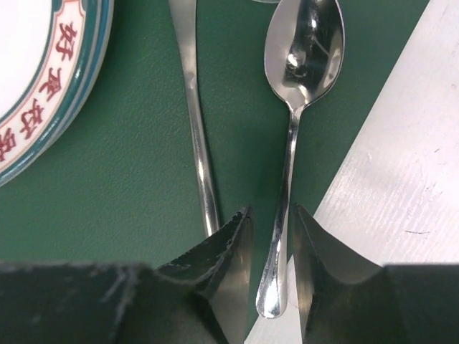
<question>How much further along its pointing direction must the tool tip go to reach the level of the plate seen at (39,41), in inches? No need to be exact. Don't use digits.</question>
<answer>two inches</answer>
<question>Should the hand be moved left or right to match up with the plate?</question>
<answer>left</answer>
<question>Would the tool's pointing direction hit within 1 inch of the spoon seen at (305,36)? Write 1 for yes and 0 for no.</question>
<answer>0</answer>
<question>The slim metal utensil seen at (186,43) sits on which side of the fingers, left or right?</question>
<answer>left</answer>
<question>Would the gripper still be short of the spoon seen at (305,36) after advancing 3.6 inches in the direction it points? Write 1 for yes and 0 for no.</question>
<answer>0</answer>
